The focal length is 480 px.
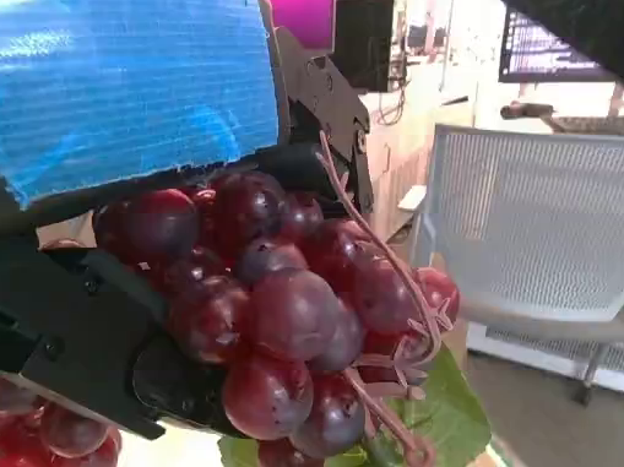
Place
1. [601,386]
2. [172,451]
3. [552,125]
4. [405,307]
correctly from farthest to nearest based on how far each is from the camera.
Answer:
1. [601,386]
2. [552,125]
3. [172,451]
4. [405,307]

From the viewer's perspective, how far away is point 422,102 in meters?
2.68

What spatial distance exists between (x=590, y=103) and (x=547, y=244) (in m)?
0.69

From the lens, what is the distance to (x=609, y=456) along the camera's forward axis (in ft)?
4.86

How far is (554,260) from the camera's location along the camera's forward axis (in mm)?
1044

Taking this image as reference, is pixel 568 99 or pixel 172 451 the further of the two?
pixel 568 99

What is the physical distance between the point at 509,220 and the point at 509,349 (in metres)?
1.00

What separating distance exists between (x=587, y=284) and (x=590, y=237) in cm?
11.0

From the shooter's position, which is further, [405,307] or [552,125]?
[552,125]

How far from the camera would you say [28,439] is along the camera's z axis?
0.331 feet

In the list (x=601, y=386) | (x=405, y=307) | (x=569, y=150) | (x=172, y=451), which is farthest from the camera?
(x=601, y=386)

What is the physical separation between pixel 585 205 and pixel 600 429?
1016 millimetres

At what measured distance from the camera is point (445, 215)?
3.558 feet

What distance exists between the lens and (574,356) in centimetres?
178.3

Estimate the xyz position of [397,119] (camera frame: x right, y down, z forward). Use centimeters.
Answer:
(41.3, -55.1, 239.1)

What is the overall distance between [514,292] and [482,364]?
0.93m

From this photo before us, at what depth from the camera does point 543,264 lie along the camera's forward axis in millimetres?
1054

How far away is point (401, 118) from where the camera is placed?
2436 mm

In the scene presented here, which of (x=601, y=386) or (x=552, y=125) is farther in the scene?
(x=601, y=386)

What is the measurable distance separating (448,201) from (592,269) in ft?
1.07

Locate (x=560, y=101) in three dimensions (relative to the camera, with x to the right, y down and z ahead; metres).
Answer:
(0.754, -0.401, 1.518)

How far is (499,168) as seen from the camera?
1008 millimetres

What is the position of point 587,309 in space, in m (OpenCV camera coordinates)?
(0.594, 0.165, 1.062)
